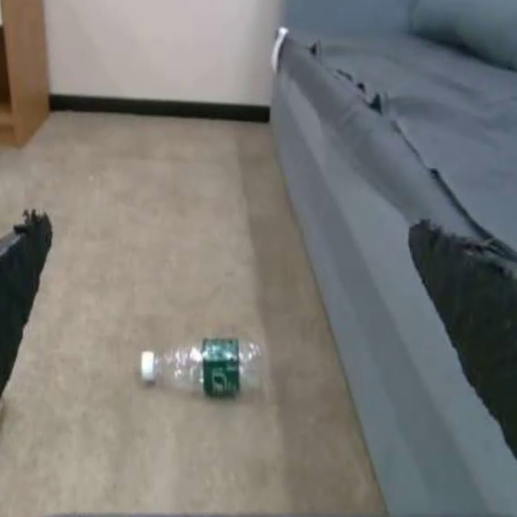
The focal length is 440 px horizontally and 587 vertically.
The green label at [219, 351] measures 5.1 cm across.
